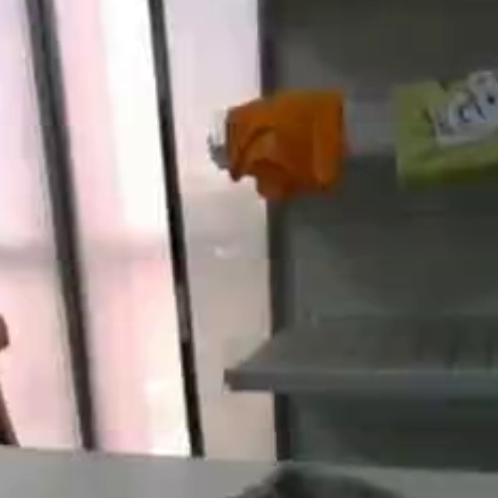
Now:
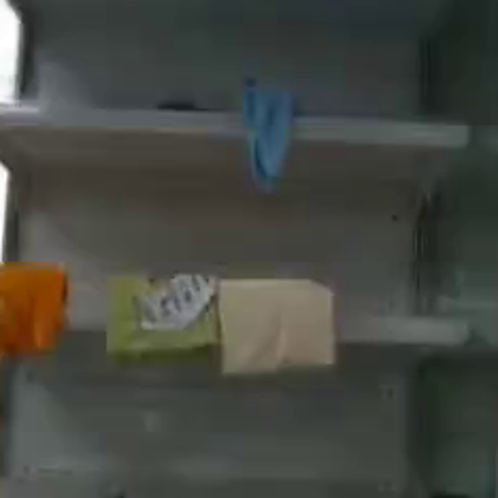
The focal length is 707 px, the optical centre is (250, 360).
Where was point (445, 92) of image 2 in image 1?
out of view
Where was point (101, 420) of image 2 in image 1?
[385, 259]
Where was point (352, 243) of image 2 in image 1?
out of view
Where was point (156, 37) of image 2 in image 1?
out of view
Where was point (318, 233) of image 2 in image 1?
out of view
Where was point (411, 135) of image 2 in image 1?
out of view
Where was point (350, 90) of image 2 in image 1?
out of view
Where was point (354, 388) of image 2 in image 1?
out of view
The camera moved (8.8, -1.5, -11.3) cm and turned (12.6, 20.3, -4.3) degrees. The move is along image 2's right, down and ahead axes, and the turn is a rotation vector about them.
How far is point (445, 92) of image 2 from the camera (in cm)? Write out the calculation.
Same point in image 1: out of view, so can't triangulate
Estimated depth ≈ 140.5 cm
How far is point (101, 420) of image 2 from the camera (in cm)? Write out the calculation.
Same point in image 1: (385, 259)
Lens distortion: small
Without the rotation = (385, 259) rotated by (-12.6, -20.3, 4.3) degrees = (132, 418)
Parallax in x = 132 - 101 = 31 px
Pixels from centre = 132 - 250 = -118 px
Depth = (focal length × move right - pixels from centre × move ahead) / parallax = (707 × 8.8 - (-118) × (-11.3)) / 31 = (6221.6 - 1333.4) / 31 = 4888.2 / 31 = 157.7 cm
